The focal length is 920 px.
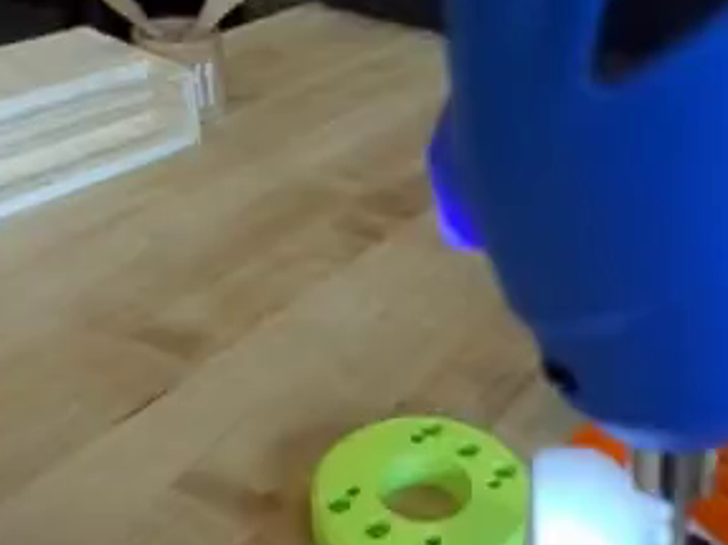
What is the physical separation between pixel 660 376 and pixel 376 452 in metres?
0.28

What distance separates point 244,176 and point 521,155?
0.54 m

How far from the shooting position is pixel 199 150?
2.192ft

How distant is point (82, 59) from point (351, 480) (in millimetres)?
403

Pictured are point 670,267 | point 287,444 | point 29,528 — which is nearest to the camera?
point 670,267

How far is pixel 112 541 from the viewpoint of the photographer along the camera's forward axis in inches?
14.63

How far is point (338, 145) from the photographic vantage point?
2.231ft

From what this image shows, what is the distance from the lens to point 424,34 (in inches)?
35.09

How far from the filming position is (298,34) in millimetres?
874

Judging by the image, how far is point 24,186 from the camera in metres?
0.59

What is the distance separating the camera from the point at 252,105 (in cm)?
73.6

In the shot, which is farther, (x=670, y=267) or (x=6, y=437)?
(x=6, y=437)

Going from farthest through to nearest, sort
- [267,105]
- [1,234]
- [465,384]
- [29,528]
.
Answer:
[267,105] > [1,234] > [465,384] > [29,528]

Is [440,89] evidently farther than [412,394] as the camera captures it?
Yes

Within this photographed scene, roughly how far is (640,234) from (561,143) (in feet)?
0.04

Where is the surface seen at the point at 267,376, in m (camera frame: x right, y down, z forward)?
(-0.046, 0.051, 0.458)

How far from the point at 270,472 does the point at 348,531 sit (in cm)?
6.5

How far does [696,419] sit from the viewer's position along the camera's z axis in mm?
117

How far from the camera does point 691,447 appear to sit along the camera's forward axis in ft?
0.39

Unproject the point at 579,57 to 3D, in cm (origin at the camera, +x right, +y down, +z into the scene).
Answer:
(2.2, -2.2, 9.4)

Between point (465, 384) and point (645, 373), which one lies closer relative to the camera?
point (645, 373)

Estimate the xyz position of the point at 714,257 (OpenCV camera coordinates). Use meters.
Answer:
(0.040, -0.002, 0.101)
